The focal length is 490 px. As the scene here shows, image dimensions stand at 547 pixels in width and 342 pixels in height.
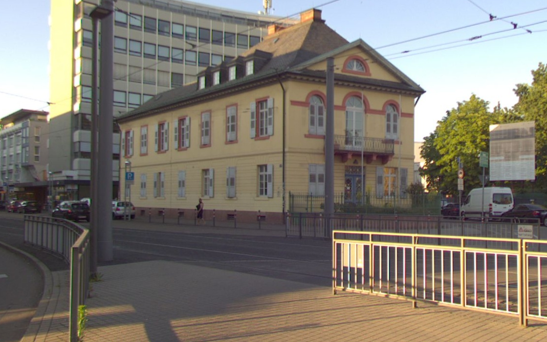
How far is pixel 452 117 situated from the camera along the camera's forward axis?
71.9 metres

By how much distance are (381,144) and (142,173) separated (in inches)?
916

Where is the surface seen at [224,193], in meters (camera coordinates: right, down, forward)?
(-3.37, 1.55, 34.94)

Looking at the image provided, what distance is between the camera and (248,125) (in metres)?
33.0

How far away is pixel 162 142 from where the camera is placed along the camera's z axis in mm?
43399

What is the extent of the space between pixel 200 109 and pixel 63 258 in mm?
26476

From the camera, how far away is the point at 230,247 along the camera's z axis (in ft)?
49.7

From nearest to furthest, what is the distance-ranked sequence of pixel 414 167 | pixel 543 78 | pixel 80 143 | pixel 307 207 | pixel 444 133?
pixel 307 207 < pixel 414 167 < pixel 543 78 < pixel 80 143 < pixel 444 133

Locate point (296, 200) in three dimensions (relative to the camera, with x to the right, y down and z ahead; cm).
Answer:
(142, 171, 2944)

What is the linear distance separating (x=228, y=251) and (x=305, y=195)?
52.1 ft

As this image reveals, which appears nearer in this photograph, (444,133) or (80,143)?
(80,143)

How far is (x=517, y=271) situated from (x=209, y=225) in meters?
23.8

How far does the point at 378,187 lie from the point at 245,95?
10681mm

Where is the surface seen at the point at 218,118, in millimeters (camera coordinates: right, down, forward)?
(-3873, -3675, 35958)

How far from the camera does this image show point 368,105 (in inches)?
1243

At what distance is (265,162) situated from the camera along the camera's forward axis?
103ft

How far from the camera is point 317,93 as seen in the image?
30.3 meters

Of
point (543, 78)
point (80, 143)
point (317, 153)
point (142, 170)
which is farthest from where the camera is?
point (80, 143)

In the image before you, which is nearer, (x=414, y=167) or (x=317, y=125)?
(x=317, y=125)

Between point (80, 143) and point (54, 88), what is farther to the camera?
point (54, 88)

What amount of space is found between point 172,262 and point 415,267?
5361mm

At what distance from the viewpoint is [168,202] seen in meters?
41.4

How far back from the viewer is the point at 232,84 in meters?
33.9
